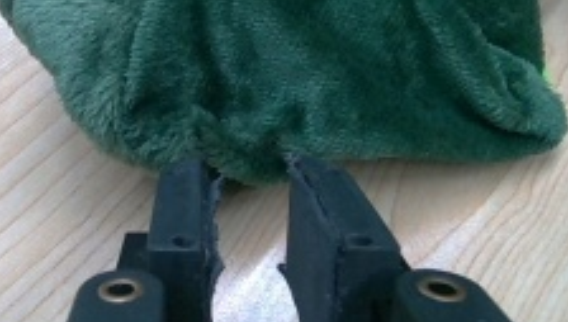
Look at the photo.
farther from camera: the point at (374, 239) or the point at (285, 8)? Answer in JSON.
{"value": "point at (285, 8)"}

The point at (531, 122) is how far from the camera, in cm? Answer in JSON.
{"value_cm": 15.2}

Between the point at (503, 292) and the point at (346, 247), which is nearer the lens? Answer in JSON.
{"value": "point at (346, 247)"}

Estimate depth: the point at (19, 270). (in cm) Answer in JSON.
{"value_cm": 14.1}

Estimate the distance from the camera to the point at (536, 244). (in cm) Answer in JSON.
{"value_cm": 15.3}

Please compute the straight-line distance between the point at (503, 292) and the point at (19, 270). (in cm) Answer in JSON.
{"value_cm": 12.6}

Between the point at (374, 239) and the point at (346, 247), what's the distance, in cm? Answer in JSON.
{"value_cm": 0.4}

